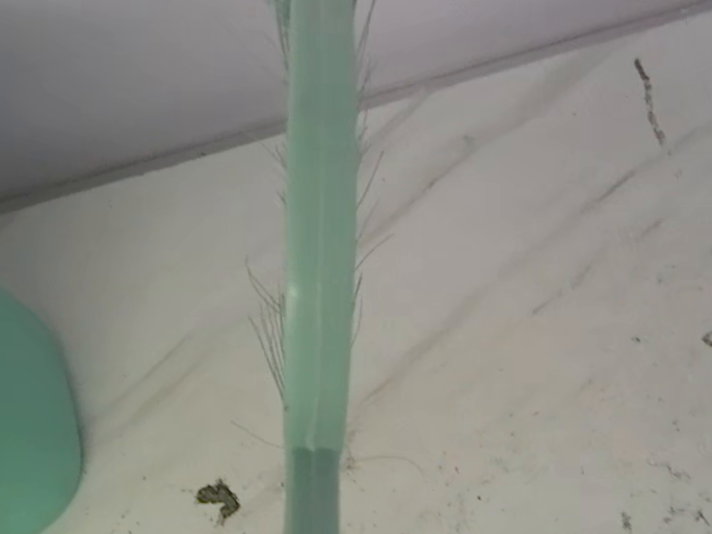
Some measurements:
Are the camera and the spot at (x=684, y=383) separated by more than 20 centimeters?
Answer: yes
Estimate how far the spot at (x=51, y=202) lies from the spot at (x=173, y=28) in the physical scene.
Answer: Just about 19.9 centimeters.
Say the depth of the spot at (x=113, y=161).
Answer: 62.7 centimeters or so.
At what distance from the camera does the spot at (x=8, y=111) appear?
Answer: Somewhere near 57.5 centimeters.
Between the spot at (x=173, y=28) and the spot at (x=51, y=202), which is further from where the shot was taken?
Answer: The spot at (x=51, y=202) is farther.
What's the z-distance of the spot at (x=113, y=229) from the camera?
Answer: About 57.7 centimeters.
